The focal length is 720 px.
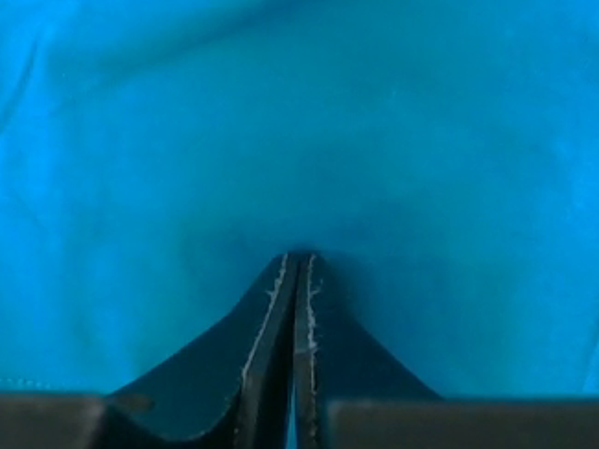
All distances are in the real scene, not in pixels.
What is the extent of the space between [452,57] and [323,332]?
2.38 inches

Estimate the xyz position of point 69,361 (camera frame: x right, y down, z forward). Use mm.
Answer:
(-53, 31, 168)

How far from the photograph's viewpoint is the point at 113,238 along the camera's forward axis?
156mm

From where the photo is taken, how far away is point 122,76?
14.2 centimetres

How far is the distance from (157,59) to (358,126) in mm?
41

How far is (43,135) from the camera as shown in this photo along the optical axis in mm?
151

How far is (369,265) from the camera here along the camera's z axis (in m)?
0.14

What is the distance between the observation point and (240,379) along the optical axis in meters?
0.09

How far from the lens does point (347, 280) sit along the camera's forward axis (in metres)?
0.15

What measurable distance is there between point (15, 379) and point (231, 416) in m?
0.12

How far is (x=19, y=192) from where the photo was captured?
157 millimetres

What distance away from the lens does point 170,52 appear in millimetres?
138

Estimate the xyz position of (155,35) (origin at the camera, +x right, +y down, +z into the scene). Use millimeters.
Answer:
(-27, -36, 138)

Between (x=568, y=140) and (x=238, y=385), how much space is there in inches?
3.26

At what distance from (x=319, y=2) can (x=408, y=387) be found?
7.8cm

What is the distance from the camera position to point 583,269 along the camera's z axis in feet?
0.46

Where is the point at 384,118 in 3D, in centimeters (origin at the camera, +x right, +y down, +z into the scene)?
(1.6, -2.0, 13.6)

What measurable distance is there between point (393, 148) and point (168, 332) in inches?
2.54
